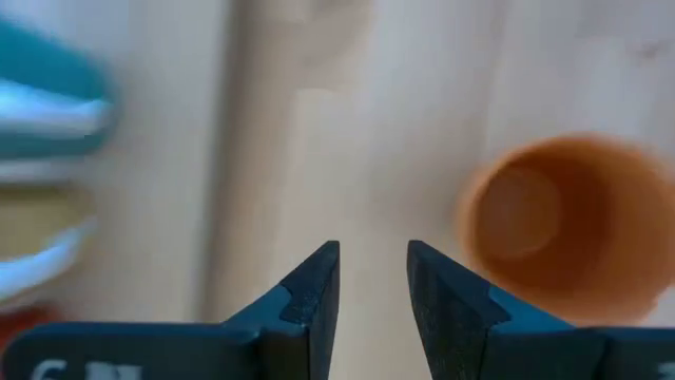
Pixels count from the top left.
What depth would a depth sensor at the camera report for the mug at (565,228) (centimeters)? Answer: 23.0
Who's closer to the camera, the point at (501,83) or the point at (16,245)? Answer: point at (16,245)
distance from camera to the point at (444,26) (centimeters)? Answer: 24.0
